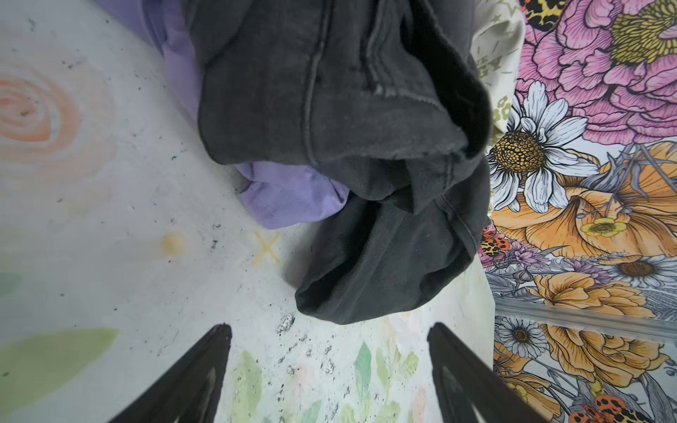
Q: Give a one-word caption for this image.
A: Laundry
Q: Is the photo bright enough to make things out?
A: Yes, the light is soft and a bit dim, but things are easy to make out.
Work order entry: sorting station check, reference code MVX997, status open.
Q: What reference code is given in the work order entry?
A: The reference code is MVX997.
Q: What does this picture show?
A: A gripper's two dark fingers reach toward a heap of dark grey, purple and patterned fabric on a pale painted surface, beside a bold floral print.
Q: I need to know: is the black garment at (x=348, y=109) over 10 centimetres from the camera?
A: No
